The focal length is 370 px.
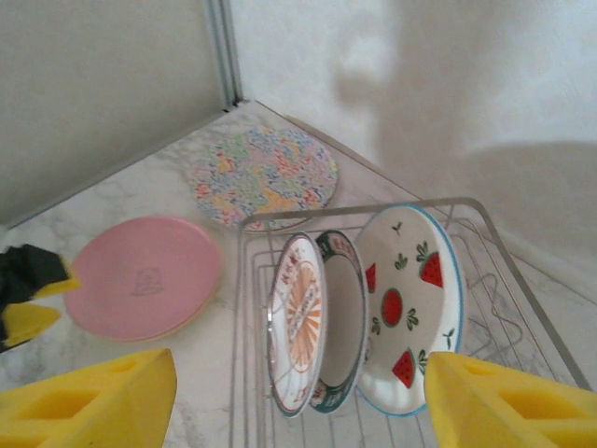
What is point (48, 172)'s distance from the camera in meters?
0.655

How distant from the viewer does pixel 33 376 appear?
0.440 meters

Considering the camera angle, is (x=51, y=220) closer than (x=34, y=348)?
No

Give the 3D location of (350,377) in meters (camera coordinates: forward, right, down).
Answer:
(0.310, 0.044, 0.128)

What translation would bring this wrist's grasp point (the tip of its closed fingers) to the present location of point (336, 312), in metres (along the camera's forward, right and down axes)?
(0.244, 0.034, 0.042)

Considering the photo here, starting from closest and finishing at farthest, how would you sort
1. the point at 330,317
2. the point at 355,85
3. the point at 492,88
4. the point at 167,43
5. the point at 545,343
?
the point at 330,317
the point at 492,88
the point at 545,343
the point at 355,85
the point at 167,43

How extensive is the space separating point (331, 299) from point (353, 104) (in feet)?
1.222

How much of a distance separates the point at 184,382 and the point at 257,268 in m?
0.176

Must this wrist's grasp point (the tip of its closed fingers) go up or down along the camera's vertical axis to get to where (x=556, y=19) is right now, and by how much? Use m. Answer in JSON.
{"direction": "up", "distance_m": 0.232}

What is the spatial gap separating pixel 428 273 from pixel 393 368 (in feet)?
0.337

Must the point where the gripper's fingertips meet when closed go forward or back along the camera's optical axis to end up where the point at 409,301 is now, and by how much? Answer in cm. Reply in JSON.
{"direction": "forward", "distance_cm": 25.5}

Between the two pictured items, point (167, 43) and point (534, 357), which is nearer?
point (534, 357)

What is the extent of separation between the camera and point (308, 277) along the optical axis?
363 millimetres

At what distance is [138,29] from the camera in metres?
0.639

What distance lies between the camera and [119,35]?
62.2cm

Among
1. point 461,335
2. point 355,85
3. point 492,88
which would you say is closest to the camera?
point 461,335

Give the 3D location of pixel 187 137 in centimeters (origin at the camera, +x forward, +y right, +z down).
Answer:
(73.0, -22.2, -17.8)

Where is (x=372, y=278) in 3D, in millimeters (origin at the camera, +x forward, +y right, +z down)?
(414, 84, 58)

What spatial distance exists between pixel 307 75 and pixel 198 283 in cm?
40.3

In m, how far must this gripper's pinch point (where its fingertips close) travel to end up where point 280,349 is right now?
0.333

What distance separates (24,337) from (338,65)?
0.548 m

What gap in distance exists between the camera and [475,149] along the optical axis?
0.484 meters

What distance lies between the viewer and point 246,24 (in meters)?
0.688

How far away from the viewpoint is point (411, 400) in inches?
12.54

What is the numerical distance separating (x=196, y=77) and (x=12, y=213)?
0.432m

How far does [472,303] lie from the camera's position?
19.28 inches

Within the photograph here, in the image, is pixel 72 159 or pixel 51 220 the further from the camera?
pixel 72 159
